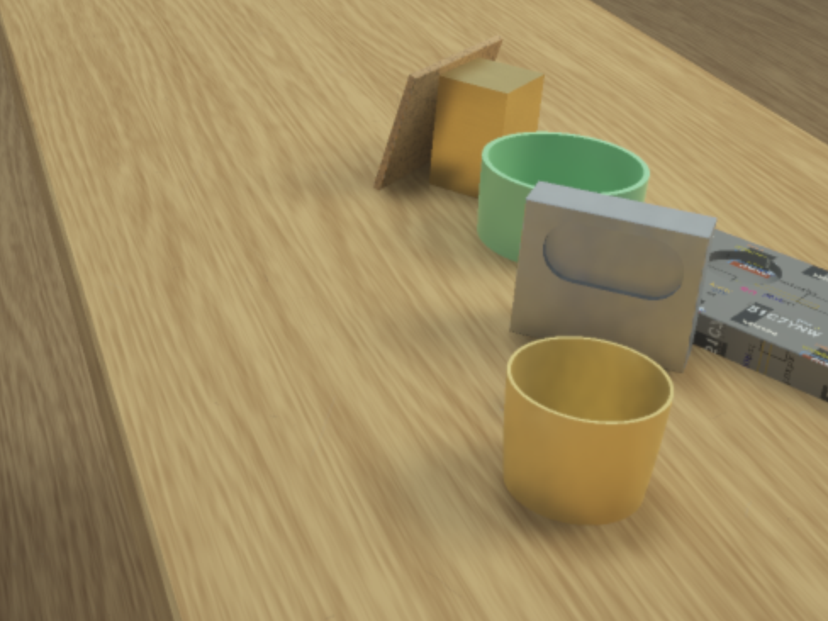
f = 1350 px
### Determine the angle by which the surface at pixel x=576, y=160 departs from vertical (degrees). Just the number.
2

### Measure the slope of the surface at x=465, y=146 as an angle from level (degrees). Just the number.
90

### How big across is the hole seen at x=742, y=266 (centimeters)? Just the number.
4

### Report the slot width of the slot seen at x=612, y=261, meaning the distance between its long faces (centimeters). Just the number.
3

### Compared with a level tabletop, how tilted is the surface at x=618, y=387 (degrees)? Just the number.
86

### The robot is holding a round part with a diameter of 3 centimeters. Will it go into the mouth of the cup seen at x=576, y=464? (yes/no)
Yes.

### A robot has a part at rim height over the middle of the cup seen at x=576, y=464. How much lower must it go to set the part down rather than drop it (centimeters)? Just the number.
4

